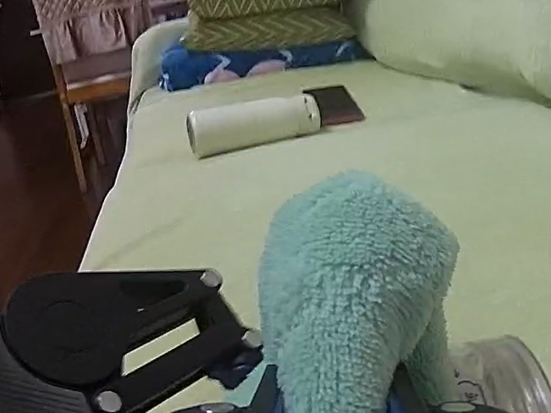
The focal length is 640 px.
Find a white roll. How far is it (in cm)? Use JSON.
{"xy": [244, 124], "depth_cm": 83.5}
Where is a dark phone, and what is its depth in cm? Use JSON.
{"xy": [338, 109], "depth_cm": 95.2}
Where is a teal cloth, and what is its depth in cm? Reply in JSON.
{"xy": [356, 262], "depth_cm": 11.6}
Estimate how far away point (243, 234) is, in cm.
53.3
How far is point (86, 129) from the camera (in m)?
2.391
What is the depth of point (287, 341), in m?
0.112
